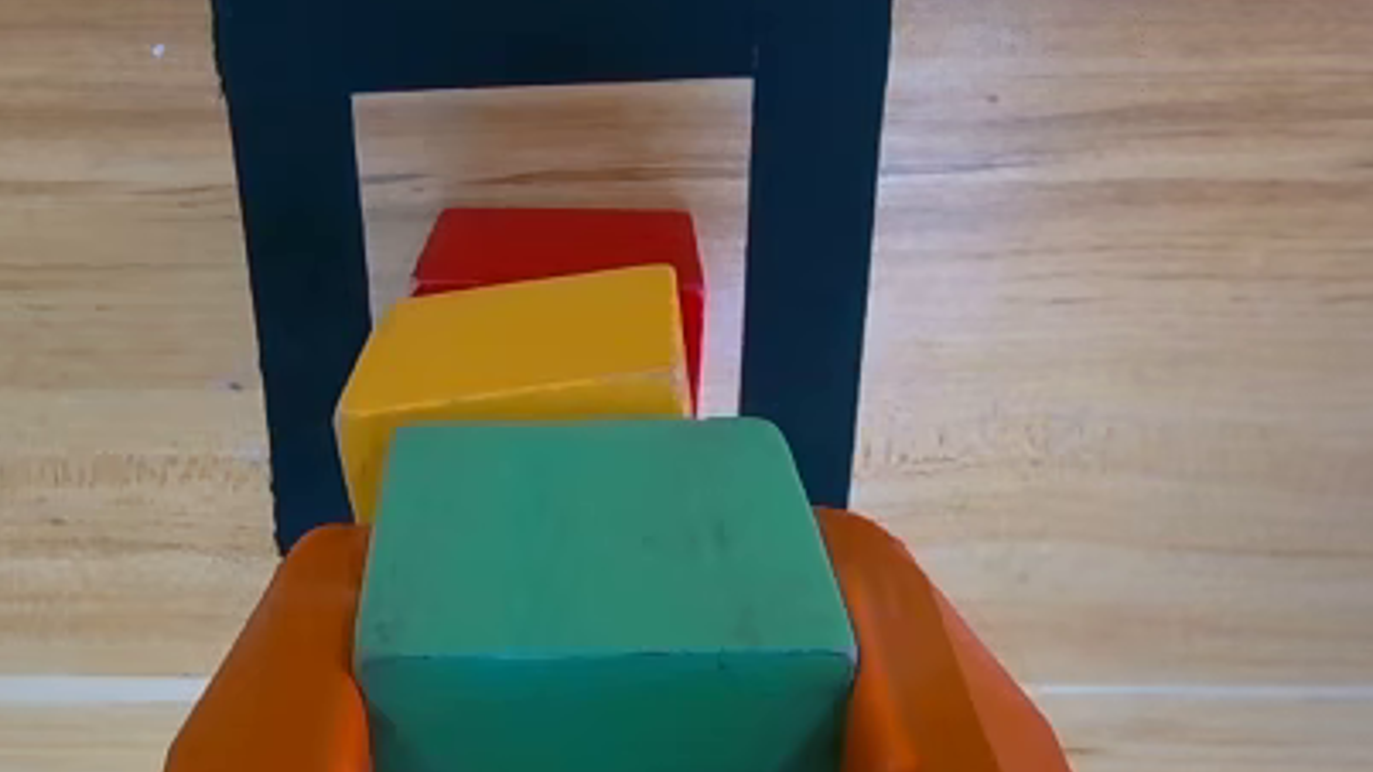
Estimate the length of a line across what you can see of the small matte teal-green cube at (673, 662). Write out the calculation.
Actual size ≈ 4.1 cm
Edges: (360, 678), (855, 654)
Size in pixels = √((855 - 360)² + (678 - 654)²) = 496 px
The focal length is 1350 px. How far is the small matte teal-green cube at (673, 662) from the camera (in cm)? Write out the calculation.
Depth = focal length · actual size / size in pixels = 1350 · 4.1 / 496 = 11.2 cm
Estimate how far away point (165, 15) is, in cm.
20.7
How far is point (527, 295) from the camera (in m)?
0.164
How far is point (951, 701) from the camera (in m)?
0.105
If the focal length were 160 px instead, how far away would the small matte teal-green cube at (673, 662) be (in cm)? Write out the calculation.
Depth = focal length · actual size / size in pixels = 160 · 4.1 / 496 = 1.3 cm
